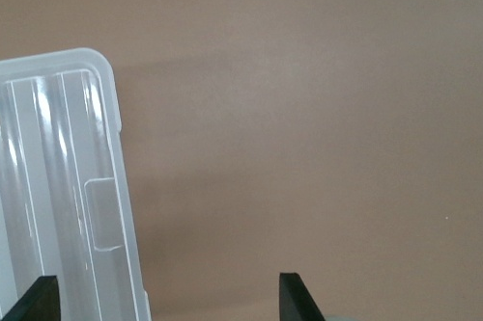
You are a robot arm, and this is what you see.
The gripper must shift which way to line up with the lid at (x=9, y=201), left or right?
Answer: left
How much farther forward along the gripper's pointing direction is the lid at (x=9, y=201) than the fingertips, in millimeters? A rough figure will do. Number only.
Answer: 352
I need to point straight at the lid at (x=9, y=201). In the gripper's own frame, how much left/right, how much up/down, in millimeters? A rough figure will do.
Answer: left by 245; down by 61
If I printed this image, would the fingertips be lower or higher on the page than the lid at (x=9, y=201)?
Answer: lower
